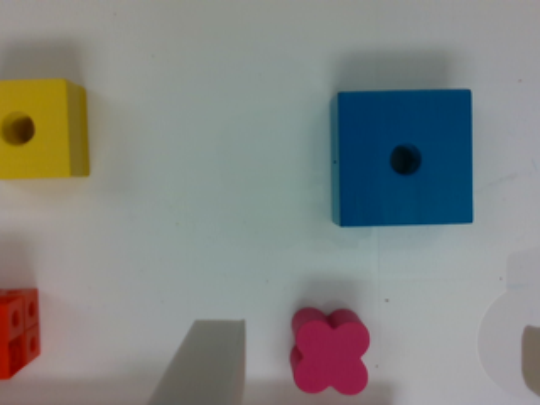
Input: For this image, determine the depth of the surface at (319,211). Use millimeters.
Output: Approximately 297 millimeters.
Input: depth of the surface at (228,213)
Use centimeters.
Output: Looks like 29.5 centimeters.
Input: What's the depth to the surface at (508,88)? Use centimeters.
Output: Estimated at 29.8 centimeters.
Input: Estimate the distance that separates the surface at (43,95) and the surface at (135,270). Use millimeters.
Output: My estimate is 105 millimeters.
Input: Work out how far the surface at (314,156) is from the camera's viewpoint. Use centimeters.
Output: It's about 29.5 centimeters away.
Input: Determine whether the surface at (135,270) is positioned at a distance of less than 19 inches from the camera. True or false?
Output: true
